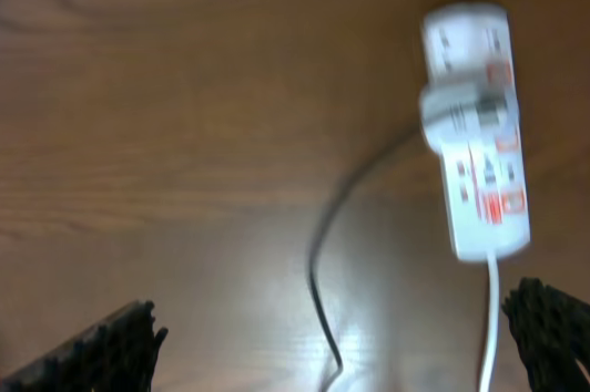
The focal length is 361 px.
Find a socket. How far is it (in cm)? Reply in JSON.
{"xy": [475, 137], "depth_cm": 26.9}
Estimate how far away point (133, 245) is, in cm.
39.7
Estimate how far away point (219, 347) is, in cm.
39.9
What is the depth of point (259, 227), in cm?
37.1
